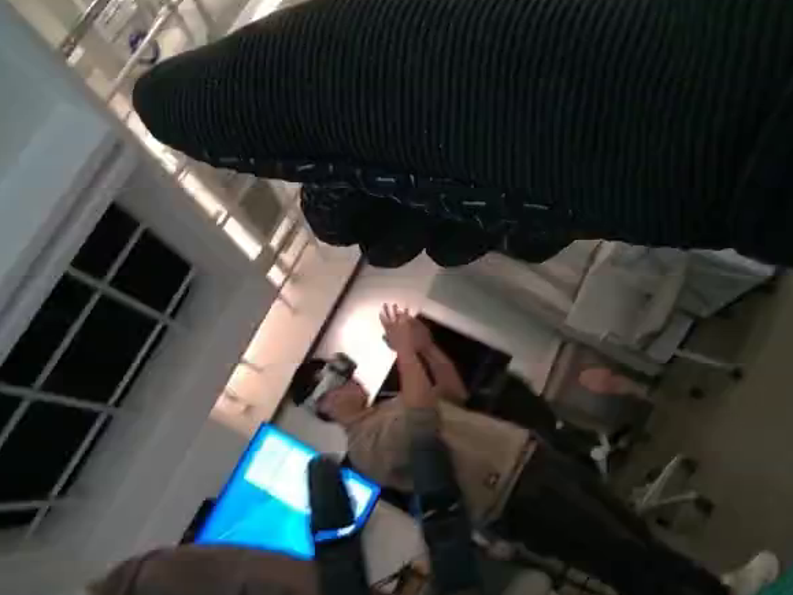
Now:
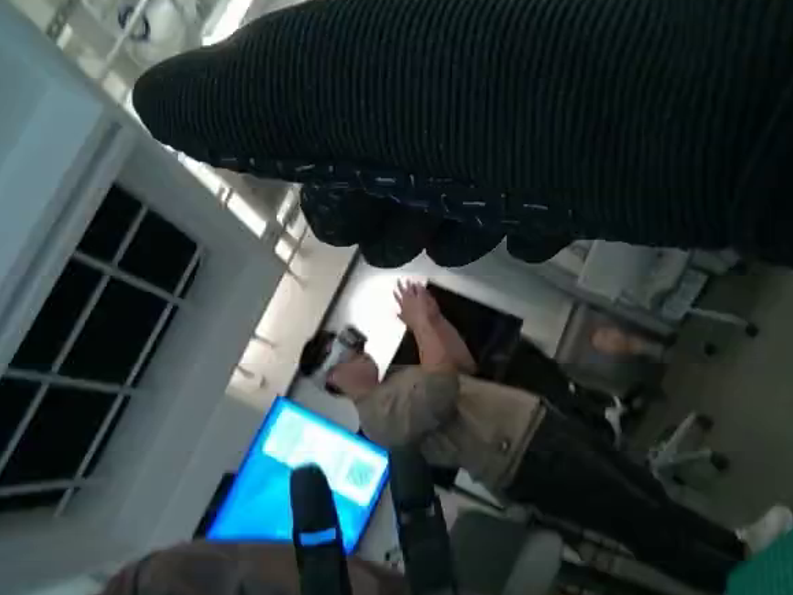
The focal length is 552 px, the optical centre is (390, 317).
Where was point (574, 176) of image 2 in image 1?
on the gripper
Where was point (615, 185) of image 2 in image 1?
on the gripper
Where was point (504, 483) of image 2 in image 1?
[491, 517]
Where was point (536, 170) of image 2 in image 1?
on the gripper
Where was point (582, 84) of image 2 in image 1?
on the gripper
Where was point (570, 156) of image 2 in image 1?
on the gripper
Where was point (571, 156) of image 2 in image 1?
on the gripper
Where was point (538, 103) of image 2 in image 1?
on the gripper
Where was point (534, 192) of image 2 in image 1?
on the gripper
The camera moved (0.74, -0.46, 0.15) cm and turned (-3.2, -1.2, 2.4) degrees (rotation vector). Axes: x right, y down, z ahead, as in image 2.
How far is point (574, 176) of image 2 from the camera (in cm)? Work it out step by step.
Same point in image 1: it moves with the camera, so can't triangulate
Depth ≈ 6.7 cm
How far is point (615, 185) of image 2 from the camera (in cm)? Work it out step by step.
Same point in image 1: it moves with the camera, so can't triangulate
Depth ≈ 6.5 cm
